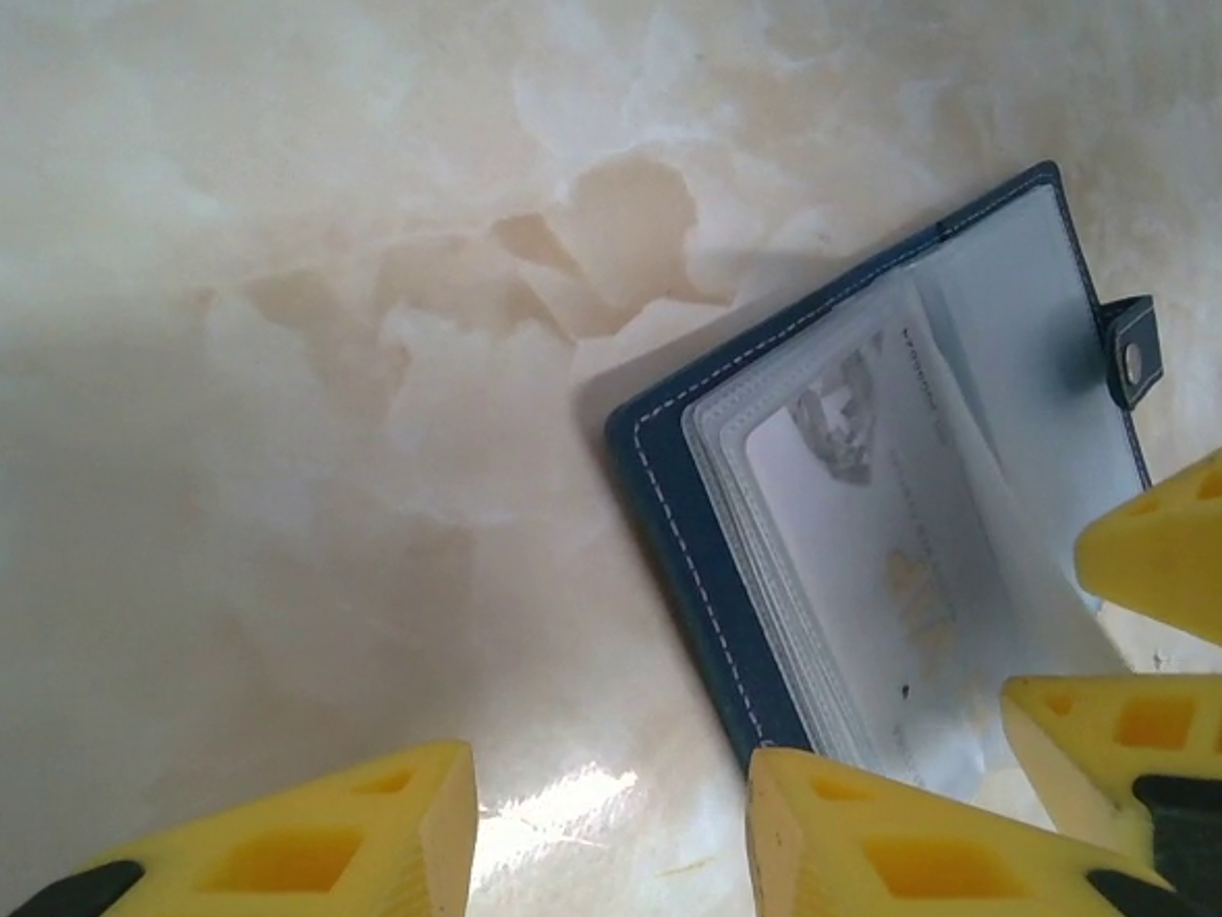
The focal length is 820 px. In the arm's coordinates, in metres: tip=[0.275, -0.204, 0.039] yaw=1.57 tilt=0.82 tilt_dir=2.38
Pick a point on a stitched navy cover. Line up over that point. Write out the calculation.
Stitched navy cover: at (658, 478)
Where the gripper would land: (500, 743)
Offset right in the picture ≈ 0.021 m
Offset up in the picture ≈ 0.039 m
Picture right, in the arm's axes = (cos(yaw), sin(yaw)) = (cos(1.57), sin(1.57)) = (0.001, 1.000)
Picture up, in the arm's axes = (-sin(yaw), cos(yaw)) = (-1.000, 0.001)
Move = offset right × picture right + offset up × picture up = 0.021 × (0.001, 1.000) + 0.039 × (-1.000, 0.001) = (-0.039, 0.021) m
Goal = tip + move = (0.275, -0.204) + (-0.039, 0.021) = (0.236, -0.183) m
Length of the move = √((-0.039)² + 0.021²) = 0.044 m
Lined up before the move (within 0.02 m)? 0.044 ≥ 0.02, so no
